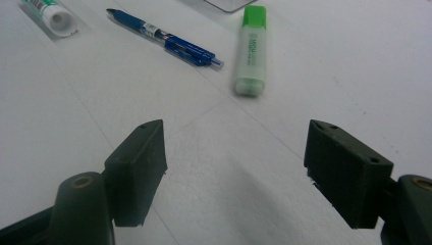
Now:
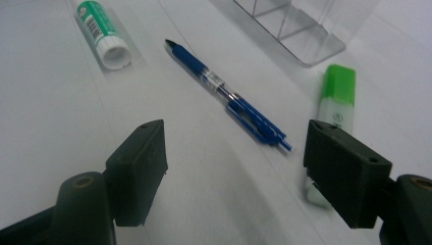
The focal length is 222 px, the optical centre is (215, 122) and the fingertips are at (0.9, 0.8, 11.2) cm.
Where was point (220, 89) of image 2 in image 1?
[157, 34]
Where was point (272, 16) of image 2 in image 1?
out of view
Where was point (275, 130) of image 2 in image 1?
[205, 52]
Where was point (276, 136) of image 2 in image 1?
[207, 57]
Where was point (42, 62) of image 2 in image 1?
out of view
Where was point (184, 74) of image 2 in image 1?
[128, 33]
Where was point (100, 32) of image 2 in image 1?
[43, 3]
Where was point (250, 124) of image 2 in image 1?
[185, 53]
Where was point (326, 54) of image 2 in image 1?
[243, 3]
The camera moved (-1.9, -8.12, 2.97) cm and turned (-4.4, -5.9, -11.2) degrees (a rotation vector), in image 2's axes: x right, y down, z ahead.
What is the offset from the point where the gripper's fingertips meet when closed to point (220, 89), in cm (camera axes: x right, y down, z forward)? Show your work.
Match in image 1: (157, 34)
Lens distortion: small
Corrected for the turn = (157, 34) rotated by (4.4, 5.9, 11.2) degrees = (199, 8)
Parallax in y = 8 - 89 = -81 px
Pixels from centre = 8 - 122 = -114 px
Depth = (focal length * move down - pixels from centre * move ahead) / parallax = (222 * (-8.12) - (-114) * 2.97) / (-81) = (-1802.64 - (-338.58)) / (-81) = -1464.06 / (-81) = 18.1 cm
Right of the camera = (x - centre x) * depth / focal length = (220 - 215) * 18.1 / 222 = 0.4 cm
Down from the camera = (y - centre y) * depth / focal length = (89 - 122) * 18.1 / 222 = -2.7 cm
From the fingertips = (right, down, depth) - fingertips = (0.4, -2.7, 18.1) - (0.9, 0.8, 11.2) = (-0.5, -3.5, 6.9) cm
Would closing now pinch that exact spot? no
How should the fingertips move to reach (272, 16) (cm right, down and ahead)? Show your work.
Match in image 1: out of view, so can't triangulate
Estimated depth ≈ 21.7 cm
Right of the camera = (x - centre x) * depth / focal length = (272 - 215) * 21.7 / 222 = 5.6 cm
Down from the camera = (y - centre y) * depth / focal length = (16 - 122) * 21.7 / 222 = -10.4 cm
From the fingertips = (right, down, depth) - fingertips = (5.6, -10.4, 21.7) - (0.9, 0.8, 11.2) = (4.7, -11.2, 10.5) cm
Would closing now pinch that exact spot? no
